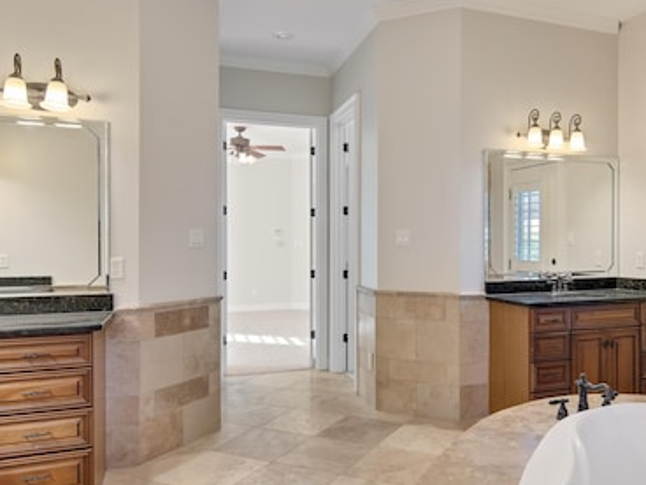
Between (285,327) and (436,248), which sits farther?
(285,327)

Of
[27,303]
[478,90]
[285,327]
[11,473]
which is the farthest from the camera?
[285,327]

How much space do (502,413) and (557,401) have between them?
33cm

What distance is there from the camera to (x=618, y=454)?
6.73 ft

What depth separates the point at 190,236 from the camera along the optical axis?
3.64 m

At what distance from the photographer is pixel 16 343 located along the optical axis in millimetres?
2720

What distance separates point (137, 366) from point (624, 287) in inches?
136

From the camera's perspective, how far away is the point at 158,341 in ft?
11.1

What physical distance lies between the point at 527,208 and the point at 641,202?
0.86 metres

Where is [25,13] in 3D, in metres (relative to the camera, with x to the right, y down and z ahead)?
(-1.52, -1.19, 3.24)

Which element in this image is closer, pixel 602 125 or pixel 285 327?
pixel 602 125

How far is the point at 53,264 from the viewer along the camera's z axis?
10.8 feet

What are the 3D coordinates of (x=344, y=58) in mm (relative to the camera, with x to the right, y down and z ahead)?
(219, -1603, 5003)

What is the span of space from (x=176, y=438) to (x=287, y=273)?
6232 mm

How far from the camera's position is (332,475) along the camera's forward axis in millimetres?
2985

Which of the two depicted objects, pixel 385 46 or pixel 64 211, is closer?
pixel 64 211

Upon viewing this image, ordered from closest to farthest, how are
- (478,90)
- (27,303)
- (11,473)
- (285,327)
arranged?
(11,473)
(27,303)
(478,90)
(285,327)

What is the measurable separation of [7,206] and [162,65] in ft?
3.71

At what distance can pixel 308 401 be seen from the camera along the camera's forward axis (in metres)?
4.40

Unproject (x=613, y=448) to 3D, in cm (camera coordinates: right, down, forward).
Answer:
(115, 82, 205)

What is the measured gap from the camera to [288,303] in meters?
9.68

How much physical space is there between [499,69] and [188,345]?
2.81 metres

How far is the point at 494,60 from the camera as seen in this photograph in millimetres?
3889
